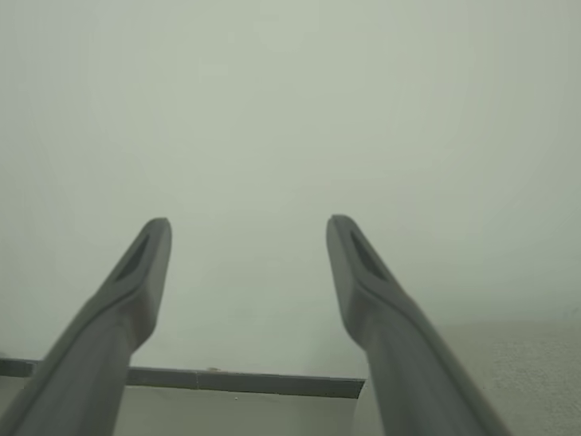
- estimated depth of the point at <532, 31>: 554mm
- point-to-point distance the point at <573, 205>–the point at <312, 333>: 451mm
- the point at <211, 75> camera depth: 594mm
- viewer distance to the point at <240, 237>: 687mm
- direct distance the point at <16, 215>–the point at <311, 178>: 557mm
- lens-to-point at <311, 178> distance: 643mm
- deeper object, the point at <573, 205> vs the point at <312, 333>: the point at <312, 333>
